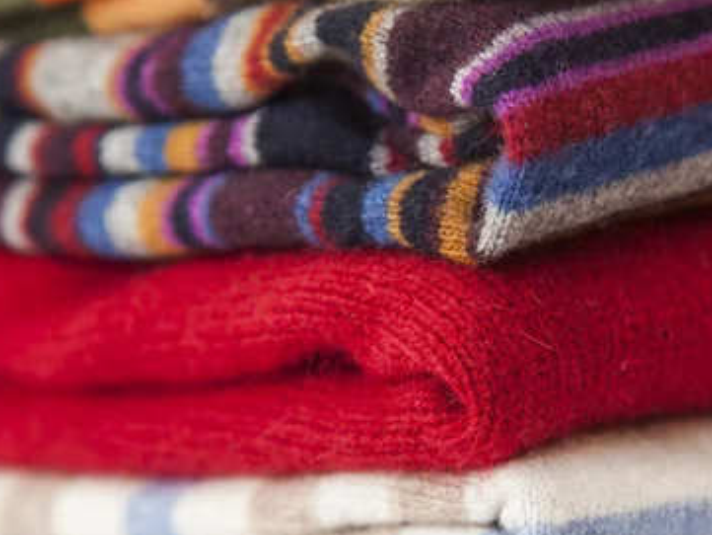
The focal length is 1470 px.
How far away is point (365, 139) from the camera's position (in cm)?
45

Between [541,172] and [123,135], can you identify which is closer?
[541,172]

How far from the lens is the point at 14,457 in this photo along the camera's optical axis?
0.54m

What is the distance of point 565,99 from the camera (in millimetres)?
393

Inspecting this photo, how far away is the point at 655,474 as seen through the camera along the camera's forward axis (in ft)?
1.42

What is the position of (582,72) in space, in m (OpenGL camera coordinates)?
(0.06, 0.05, -0.40)

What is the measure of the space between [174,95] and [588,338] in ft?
0.53

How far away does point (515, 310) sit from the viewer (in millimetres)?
402

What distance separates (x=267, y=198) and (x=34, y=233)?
119 mm

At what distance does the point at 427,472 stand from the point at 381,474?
16 mm

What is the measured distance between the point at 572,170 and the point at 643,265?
0.06m

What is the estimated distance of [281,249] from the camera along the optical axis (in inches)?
18.3

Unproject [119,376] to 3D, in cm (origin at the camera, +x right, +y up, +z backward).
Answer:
(-8, -4, -51)

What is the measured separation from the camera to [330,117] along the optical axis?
0.45m

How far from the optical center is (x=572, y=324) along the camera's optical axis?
0.41 metres

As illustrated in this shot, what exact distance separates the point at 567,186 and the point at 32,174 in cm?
22

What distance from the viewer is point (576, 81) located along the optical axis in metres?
0.40

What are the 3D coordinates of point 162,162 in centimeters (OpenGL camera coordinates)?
(-6, 3, -49)

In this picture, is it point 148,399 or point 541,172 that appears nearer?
point 541,172

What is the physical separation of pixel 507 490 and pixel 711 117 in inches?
5.0
